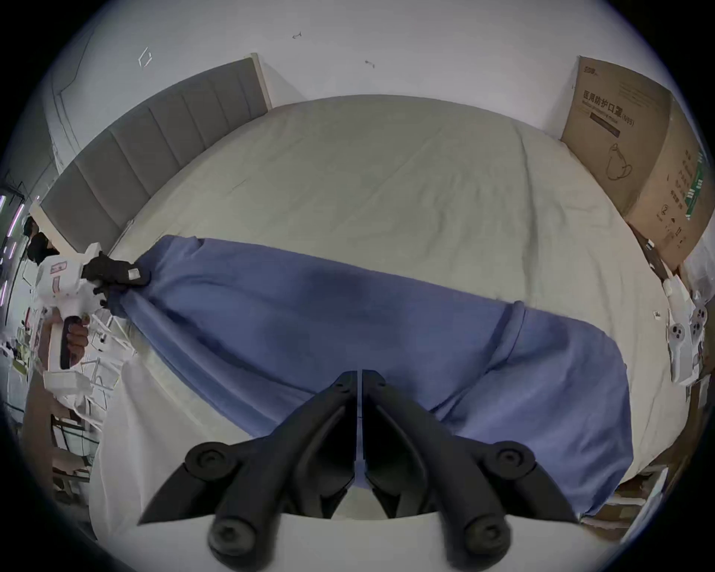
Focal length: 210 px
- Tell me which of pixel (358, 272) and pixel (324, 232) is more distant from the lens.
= pixel (324, 232)
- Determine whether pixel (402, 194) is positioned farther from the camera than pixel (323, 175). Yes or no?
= No.
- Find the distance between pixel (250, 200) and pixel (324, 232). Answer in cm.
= 16.5
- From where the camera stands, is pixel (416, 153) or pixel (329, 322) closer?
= pixel (329, 322)
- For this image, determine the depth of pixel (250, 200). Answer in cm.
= 29.1
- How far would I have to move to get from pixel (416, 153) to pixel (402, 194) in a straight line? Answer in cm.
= 13.7
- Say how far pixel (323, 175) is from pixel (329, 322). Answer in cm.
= 24.2
